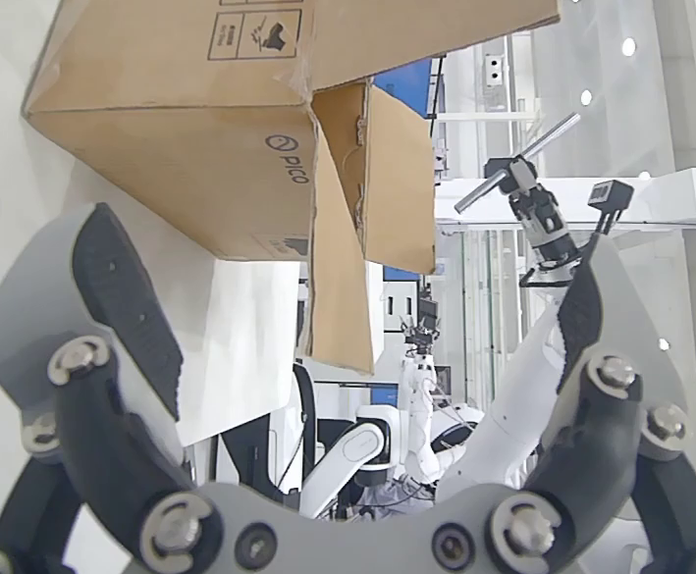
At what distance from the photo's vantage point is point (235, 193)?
338 millimetres

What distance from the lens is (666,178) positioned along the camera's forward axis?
6.70m

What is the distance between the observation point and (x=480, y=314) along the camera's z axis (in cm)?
937.5

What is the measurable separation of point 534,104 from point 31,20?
9.41 m

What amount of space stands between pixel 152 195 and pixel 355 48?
207mm

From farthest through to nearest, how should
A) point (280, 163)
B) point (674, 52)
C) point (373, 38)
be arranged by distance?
point (674, 52) → point (280, 163) → point (373, 38)

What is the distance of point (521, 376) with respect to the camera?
651 millimetres

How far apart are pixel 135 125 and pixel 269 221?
0.15 m

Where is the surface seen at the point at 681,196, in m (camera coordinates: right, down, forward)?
(4.865, -1.285, 6.515)

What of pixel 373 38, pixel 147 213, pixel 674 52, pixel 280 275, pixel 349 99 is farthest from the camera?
pixel 674 52

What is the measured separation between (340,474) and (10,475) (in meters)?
1.98

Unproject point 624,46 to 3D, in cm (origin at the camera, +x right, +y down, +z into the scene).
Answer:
(483.2, -414.7, 744.5)

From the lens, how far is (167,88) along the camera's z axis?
23.8cm

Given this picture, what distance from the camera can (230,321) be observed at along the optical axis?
1.913 feet

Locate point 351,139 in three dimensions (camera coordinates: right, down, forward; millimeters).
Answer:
(6, -178, 552)

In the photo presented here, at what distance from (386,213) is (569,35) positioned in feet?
31.88

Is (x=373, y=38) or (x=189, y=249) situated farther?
(x=189, y=249)

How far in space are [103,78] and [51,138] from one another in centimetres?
5.7

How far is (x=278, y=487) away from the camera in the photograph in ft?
6.38

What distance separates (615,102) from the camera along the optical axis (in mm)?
7857

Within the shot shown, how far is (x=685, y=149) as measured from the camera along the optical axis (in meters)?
7.07

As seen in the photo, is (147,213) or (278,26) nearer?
(278,26)

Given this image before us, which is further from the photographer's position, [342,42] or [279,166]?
[279,166]
